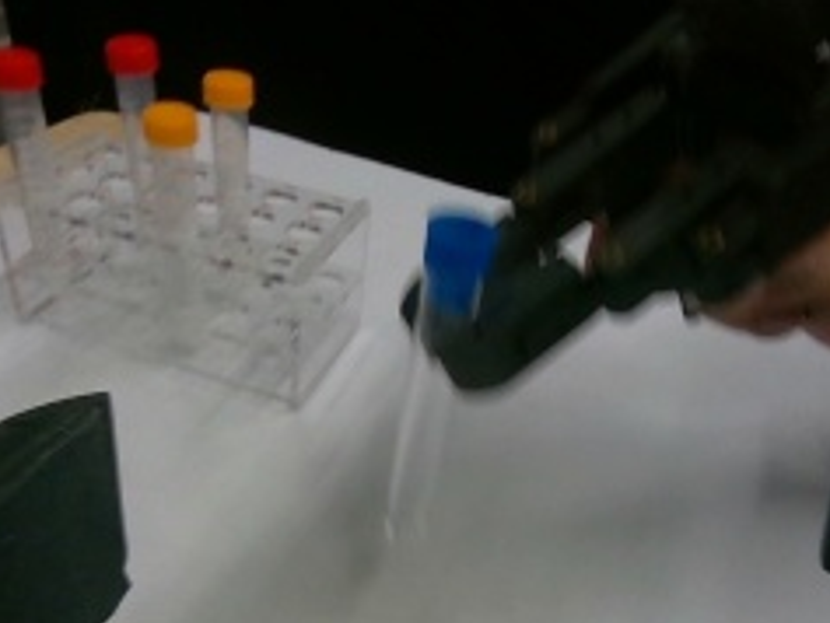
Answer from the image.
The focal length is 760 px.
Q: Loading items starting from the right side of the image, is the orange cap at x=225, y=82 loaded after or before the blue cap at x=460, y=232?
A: after
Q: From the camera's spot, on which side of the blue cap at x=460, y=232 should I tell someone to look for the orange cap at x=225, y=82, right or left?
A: left
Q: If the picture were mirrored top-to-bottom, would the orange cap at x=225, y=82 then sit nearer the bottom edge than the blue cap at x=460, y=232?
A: yes
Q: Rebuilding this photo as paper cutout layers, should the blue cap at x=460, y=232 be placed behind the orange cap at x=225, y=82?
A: no
